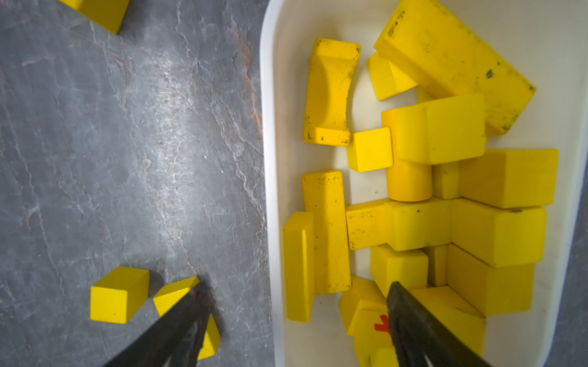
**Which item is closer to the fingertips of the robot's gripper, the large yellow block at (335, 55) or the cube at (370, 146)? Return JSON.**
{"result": "cube"}

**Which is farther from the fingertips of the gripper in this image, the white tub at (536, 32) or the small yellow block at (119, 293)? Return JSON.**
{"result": "white tub"}

